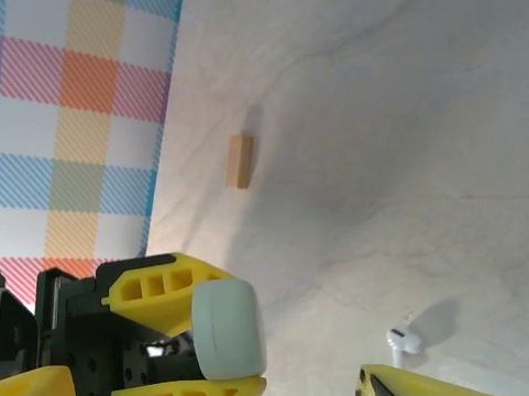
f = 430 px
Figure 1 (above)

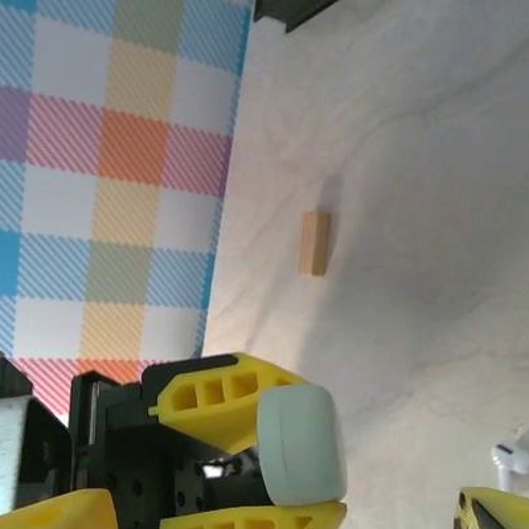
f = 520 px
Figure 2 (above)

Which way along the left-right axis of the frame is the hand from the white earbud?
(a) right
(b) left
b
